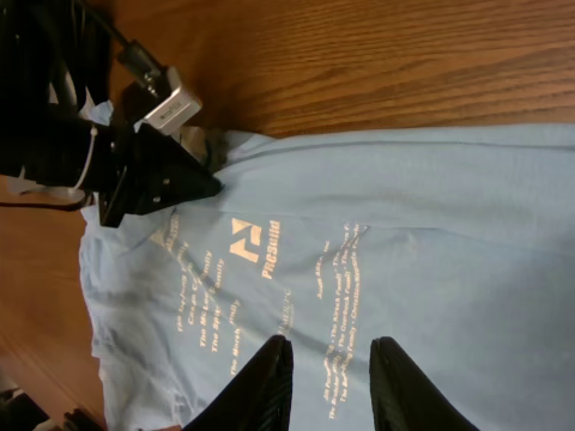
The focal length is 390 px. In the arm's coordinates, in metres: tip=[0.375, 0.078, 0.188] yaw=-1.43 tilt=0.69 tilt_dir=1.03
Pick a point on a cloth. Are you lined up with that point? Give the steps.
Cloth: at (504, 246)
Where the gripper would land if it went straight down: (488, 263)
Error right in the picture ~ 0.010 m
Error up in the picture ~ 0.012 m
Picture right, in the arm's axes = (cos(yaw), sin(yaw)) = (cos(-1.43), sin(-1.43)) = (0.140, -0.990)
Picture up, in the arm's axes = (-sin(yaw), cos(yaw)) = (0.990, 0.140)
Move = error right * picture right + error up * picture up = 0.010 * (0.140, -0.990) + 0.012 * (0.990, 0.140) = (0.013, -0.008) m
Target = tip + move = (0.375, 0.078) + (0.013, -0.008) = (0.388, 0.070) m
Length of the move = sqrt(0.013**2 + (-0.008)**2) = 0.015 m
Lined up (within 0.02 m)? 0.015 < 0.02, so yes
